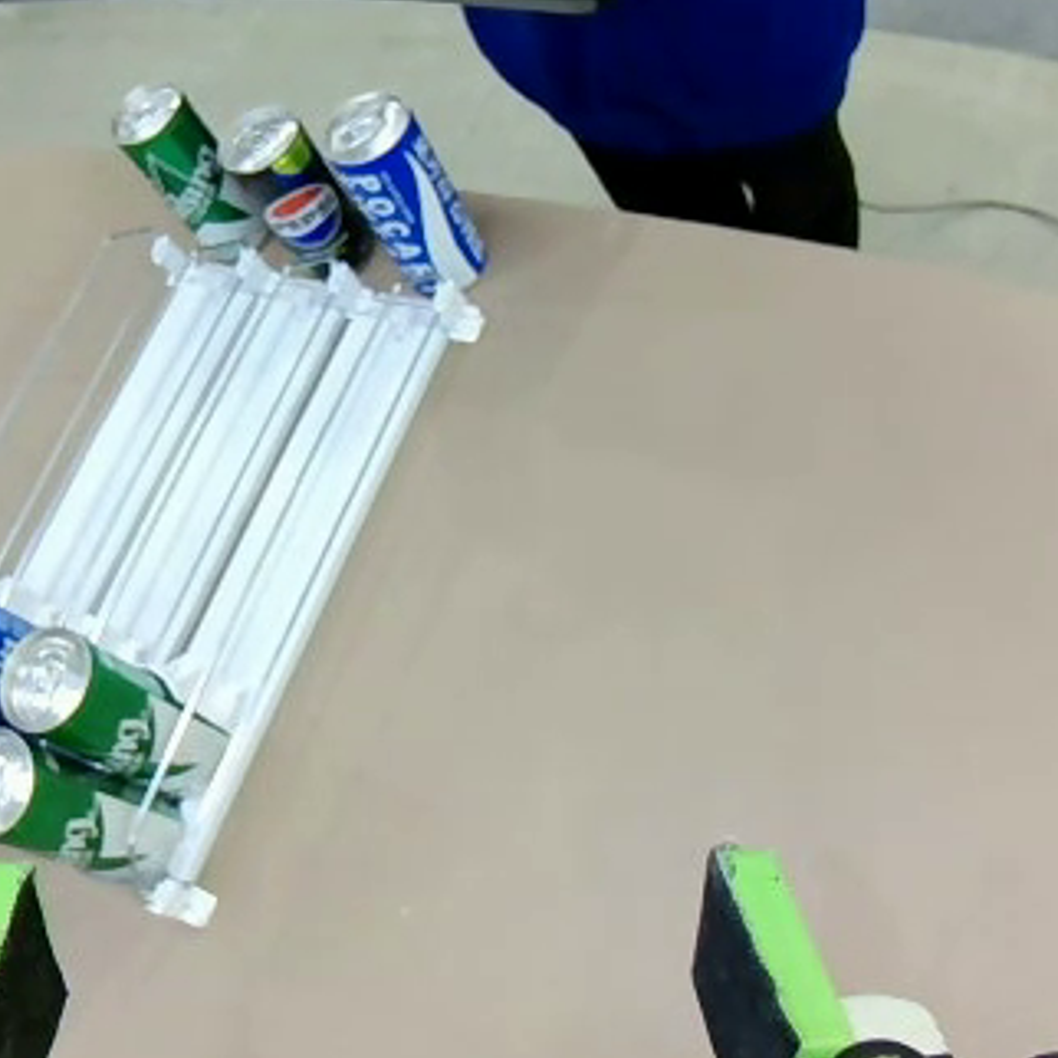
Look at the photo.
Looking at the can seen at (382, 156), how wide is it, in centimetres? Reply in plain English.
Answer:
Something like 5.0 centimetres.
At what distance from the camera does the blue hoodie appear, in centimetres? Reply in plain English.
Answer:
It's roughly 83.2 centimetres from the lens.
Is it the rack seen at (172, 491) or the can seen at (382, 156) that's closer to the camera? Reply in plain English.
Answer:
The can.
